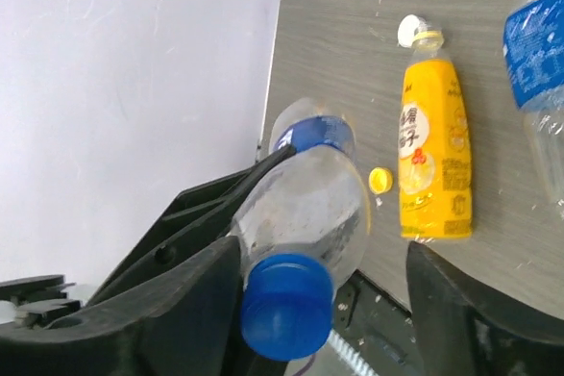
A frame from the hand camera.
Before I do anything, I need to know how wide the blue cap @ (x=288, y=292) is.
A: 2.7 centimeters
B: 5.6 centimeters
A: 2.7 centimeters
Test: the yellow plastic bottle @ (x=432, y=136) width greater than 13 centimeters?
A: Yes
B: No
B: No
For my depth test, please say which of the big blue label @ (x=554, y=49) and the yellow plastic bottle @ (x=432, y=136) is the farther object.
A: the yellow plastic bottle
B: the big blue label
A: the yellow plastic bottle
